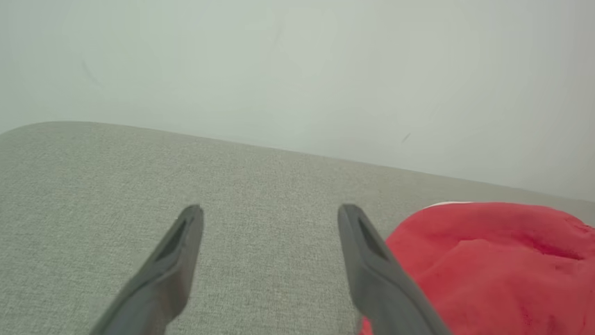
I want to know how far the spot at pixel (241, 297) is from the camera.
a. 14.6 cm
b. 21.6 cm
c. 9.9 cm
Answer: b
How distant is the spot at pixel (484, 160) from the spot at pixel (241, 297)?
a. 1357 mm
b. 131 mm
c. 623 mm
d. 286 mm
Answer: c
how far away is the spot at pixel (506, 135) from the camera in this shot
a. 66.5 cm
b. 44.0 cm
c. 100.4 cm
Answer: a
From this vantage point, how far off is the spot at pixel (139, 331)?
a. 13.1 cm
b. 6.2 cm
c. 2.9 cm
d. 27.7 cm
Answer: b
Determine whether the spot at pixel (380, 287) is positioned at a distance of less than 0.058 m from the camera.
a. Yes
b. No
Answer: b
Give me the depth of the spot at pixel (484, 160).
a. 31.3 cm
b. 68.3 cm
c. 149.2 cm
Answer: b
